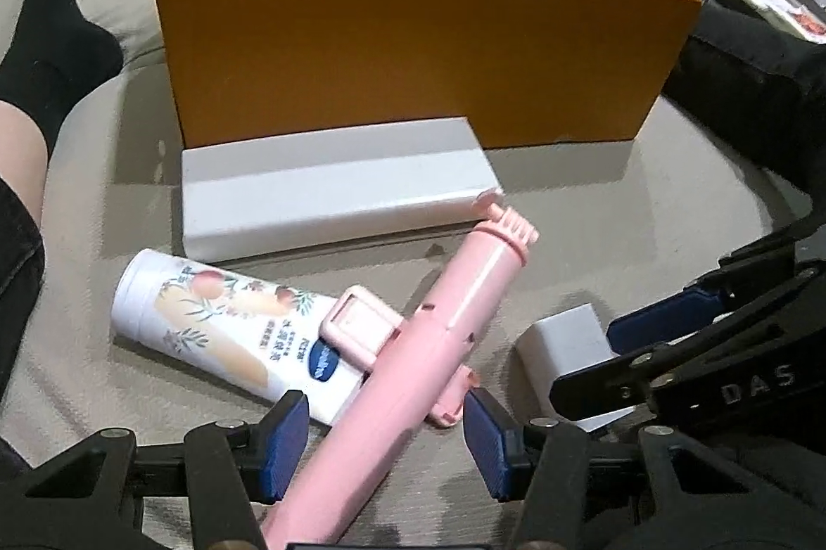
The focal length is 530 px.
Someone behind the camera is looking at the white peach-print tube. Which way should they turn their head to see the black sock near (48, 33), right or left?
Left
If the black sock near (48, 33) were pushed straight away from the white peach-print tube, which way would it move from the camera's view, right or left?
Left
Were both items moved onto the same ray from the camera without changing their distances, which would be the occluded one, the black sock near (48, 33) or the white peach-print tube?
The black sock
